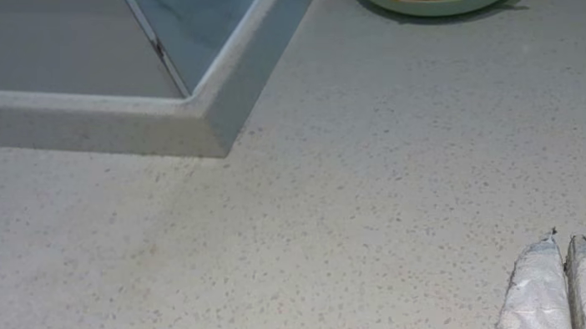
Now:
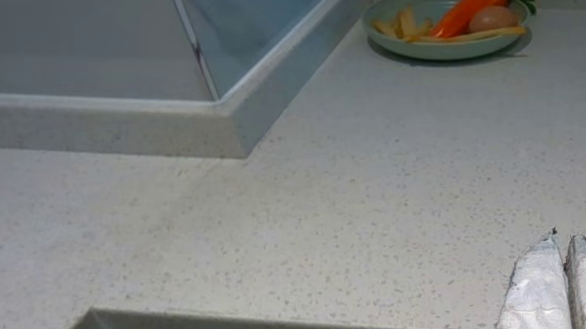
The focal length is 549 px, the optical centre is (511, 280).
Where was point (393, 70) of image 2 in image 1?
[380, 31]
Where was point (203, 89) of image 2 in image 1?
[170, 87]
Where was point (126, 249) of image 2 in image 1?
[111, 279]
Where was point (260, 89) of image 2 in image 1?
[233, 76]
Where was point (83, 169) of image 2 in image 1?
[54, 172]
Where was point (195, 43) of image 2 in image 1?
[155, 40]
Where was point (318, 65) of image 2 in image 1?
[296, 26]
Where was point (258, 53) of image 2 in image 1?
[227, 29]
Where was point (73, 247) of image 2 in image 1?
[56, 277]
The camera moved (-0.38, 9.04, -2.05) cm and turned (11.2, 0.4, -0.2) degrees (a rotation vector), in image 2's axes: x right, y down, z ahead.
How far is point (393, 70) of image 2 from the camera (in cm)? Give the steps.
Same point in image 1: (380, 31)
Lens distortion: small
With the camera's turn undone = (380, 31) rotated by (-11.2, -0.4, 0.2) degrees = (385, 151)
Shift in y = 151 − 70 = 81 px
Pixels from centre = 151 − 280 = -129 px
Depth = (focal length × move down − pixels from centre × move ahead) / shift = (549 × 9.04 − (-129) × (-2.05)) / 81 = (4962.96 − 264.45) / 81 = 4698.51 / 81 = 58.0 cm
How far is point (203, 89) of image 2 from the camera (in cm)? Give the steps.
Same point in image 1: (170, 87)
Lens distortion: small
With the camera's turn undone = (170, 87) rotated by (-11.2, -0.4, 0.2) degrees = (181, 200)
Shift in y = 200 − 89 = 111 px
Pixels from centre = 200 − 280 = -80 px
Depth = (focal length × move down − pixels from centre × move ahead) / shift = (549 × 9.04 − (-80) × (-2.05)) / 111 = (4962.96 − 164) / 111 = 4798.96 / 111 = 43.2 cm
